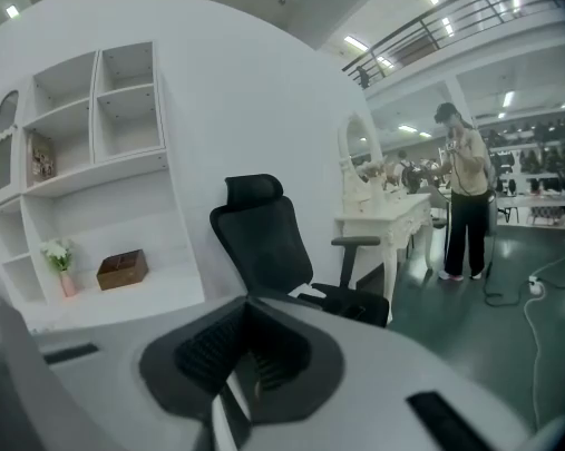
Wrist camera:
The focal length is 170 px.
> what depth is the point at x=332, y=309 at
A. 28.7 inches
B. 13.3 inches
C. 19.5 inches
A
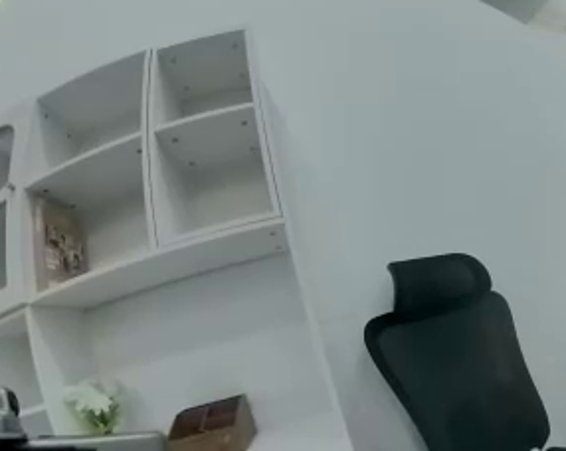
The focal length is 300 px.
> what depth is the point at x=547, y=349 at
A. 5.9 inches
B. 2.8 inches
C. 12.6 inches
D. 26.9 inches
D
